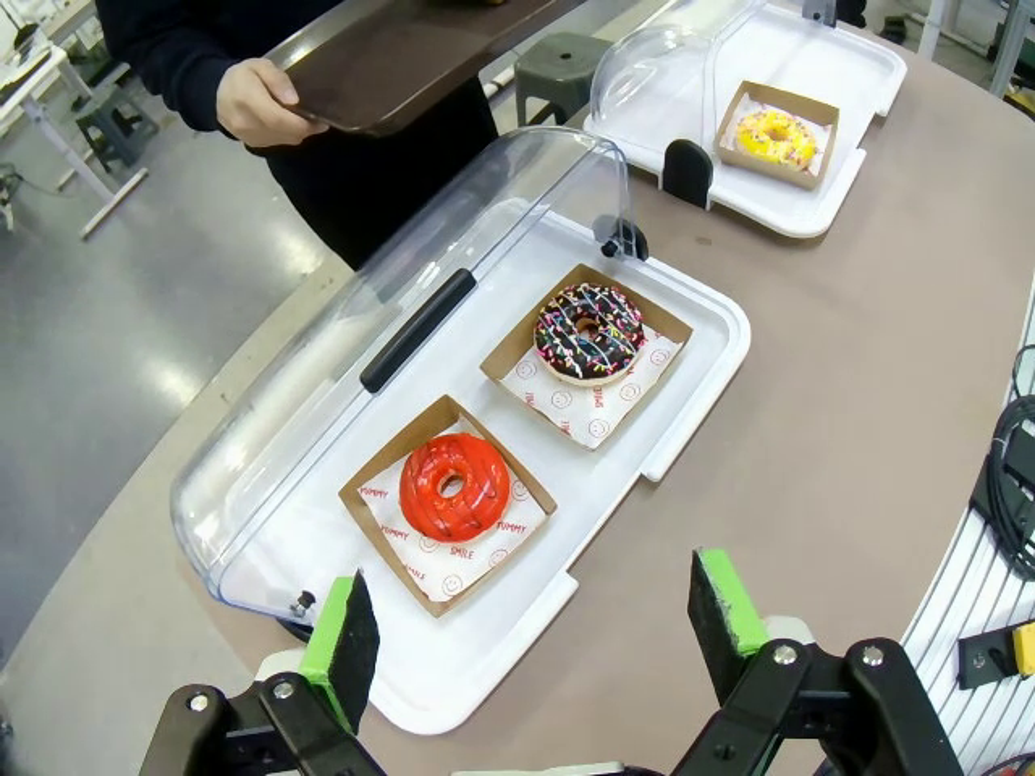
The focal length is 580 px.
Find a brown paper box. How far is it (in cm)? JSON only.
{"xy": [443, 413], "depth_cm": 49.9}
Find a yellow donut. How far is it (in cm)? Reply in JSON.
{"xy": [770, 136], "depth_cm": 57.3}
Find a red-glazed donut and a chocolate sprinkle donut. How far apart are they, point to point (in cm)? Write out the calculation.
Red-glazed donut: at (455, 456), depth ≈ 46.6 cm
Chocolate sprinkle donut: at (587, 335), depth ≈ 49.7 cm
Offset in the image plane ≈ 14.9 cm
Depth offset = 49.7 - 46.6 = 3.1 cm
Distance = sqrt(offset in the image plane^2 + depth offset^2) = sqrt(14.9^2 + 3.1^2) = 15.2 cm
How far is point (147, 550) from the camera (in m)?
1.557
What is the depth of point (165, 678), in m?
1.364
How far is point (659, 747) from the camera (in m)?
0.382
